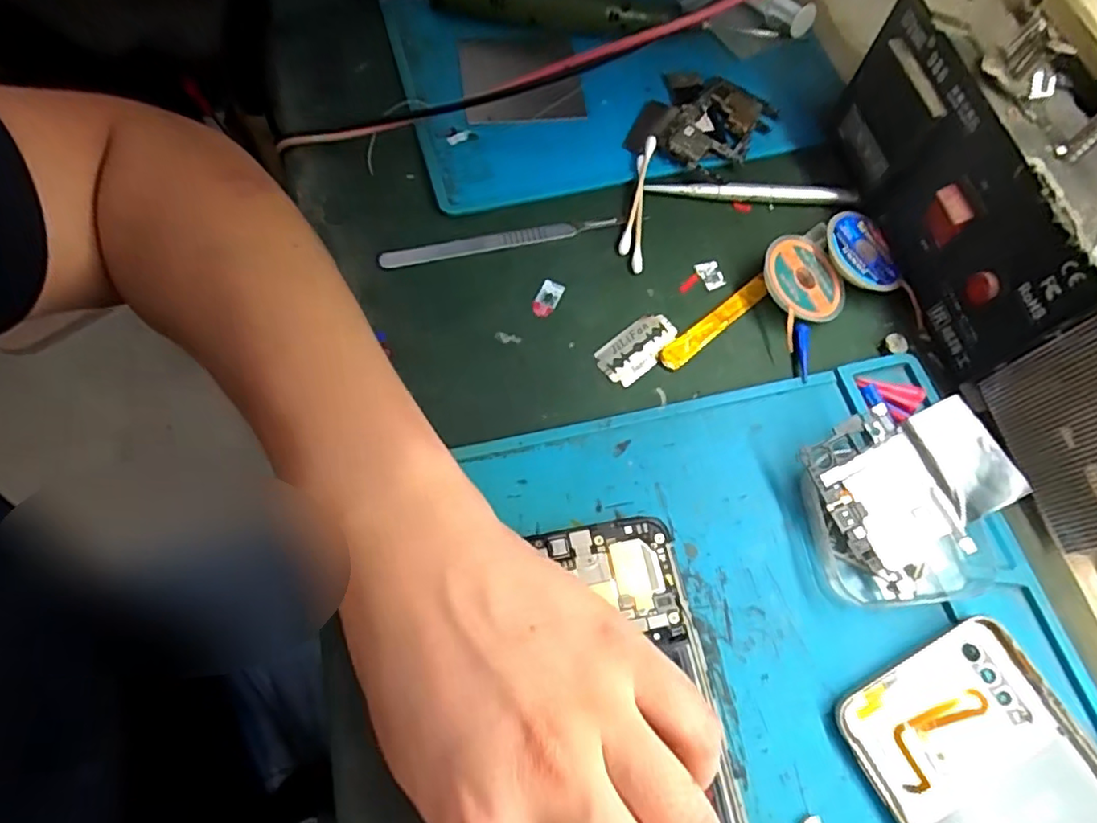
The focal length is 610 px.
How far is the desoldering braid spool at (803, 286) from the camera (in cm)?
29.2
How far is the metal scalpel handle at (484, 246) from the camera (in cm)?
30.2
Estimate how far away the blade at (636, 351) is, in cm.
28.7
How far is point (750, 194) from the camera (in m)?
0.316
